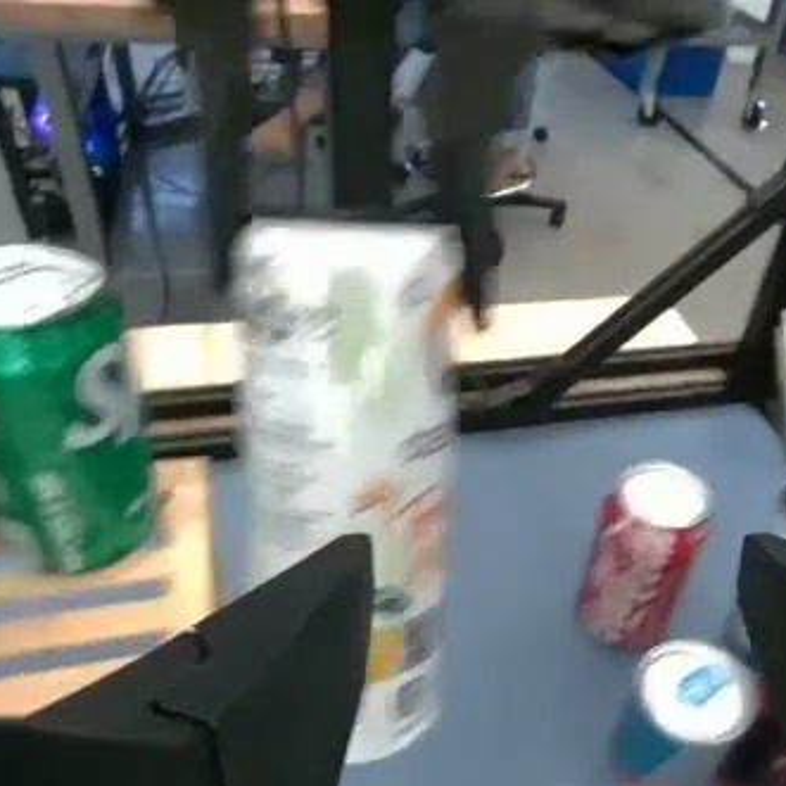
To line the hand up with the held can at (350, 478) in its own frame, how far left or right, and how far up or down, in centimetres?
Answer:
Left 4.6 centimetres and down 2.3 centimetres
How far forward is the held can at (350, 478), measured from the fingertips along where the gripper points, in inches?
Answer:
3.4 inches
